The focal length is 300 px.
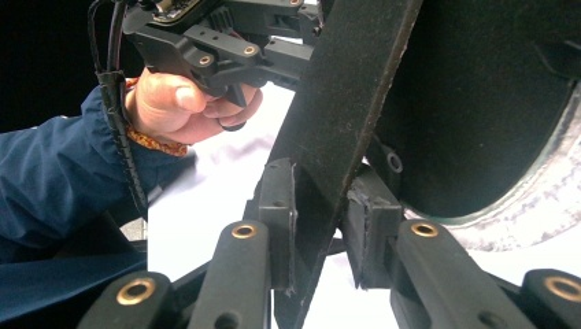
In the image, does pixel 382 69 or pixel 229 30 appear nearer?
pixel 382 69

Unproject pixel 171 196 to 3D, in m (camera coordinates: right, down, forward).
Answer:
(-0.118, 0.032, 0.297)

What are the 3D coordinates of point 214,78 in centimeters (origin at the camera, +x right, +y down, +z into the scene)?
(-4.0, -4.6, 15.9)

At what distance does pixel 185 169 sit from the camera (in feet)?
1.051

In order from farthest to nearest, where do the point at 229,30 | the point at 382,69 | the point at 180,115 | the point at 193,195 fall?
the point at 193,195 > the point at 180,115 > the point at 229,30 > the point at 382,69

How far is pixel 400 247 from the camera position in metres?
0.065

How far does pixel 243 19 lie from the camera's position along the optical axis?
0.614ft

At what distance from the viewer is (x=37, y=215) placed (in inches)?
11.79

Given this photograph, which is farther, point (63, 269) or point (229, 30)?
point (63, 269)

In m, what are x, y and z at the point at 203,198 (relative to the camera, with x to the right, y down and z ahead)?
(-0.078, 0.031, 0.268)

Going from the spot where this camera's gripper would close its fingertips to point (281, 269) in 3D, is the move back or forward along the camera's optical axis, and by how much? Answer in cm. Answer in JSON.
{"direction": "back", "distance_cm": 4.0}

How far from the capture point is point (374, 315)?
159mm

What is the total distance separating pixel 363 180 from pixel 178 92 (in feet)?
0.456

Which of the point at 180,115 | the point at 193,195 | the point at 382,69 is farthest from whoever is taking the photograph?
the point at 193,195

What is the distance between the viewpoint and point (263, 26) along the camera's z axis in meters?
0.186

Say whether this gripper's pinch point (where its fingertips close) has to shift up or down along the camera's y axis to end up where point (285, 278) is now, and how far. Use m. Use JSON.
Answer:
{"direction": "down", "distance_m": 0.021}

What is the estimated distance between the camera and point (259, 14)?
183mm

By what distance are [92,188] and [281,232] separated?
295mm

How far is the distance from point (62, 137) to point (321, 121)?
0.301m

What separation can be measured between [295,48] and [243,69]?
2.9 centimetres

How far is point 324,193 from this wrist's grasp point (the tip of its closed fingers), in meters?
0.027

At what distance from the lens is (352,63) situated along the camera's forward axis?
84 mm

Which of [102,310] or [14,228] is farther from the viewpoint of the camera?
[14,228]

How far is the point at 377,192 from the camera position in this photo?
74 millimetres

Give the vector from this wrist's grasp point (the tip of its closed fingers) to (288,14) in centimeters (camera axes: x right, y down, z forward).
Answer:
(-1.0, -9.6, 6.4)

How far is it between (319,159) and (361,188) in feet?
0.061
